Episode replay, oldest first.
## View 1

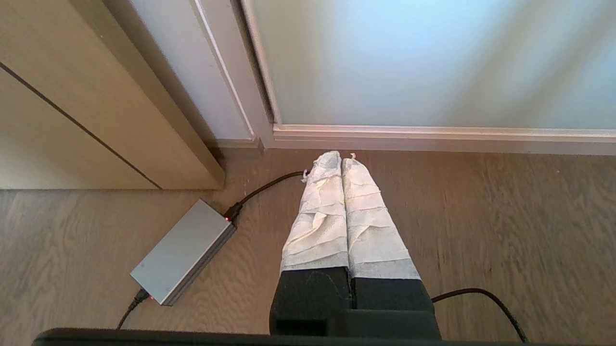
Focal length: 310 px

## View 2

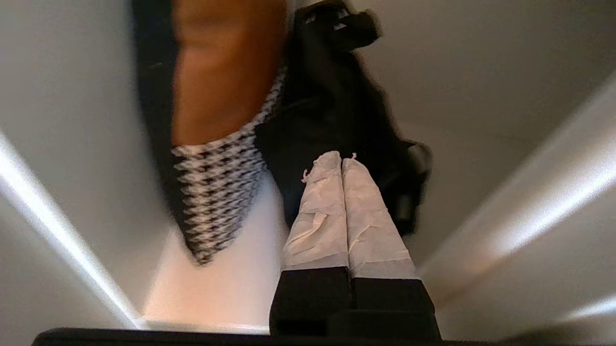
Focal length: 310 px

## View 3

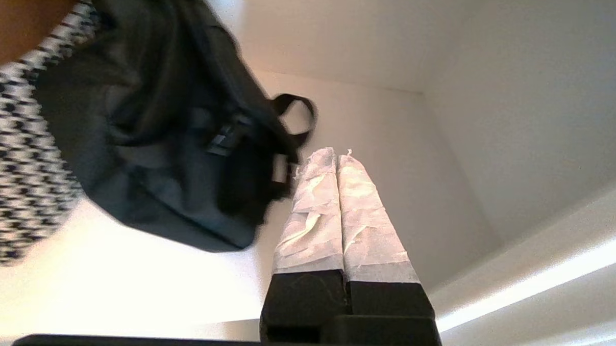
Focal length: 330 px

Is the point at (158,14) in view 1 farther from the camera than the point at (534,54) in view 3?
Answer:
no
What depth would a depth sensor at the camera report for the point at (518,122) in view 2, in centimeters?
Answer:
approx. 71.1 centimetres
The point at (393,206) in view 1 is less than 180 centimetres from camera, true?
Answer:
yes
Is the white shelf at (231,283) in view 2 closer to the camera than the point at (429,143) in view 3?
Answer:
yes
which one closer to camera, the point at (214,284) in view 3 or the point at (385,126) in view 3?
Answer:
the point at (214,284) in view 3
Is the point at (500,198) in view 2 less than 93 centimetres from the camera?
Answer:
yes
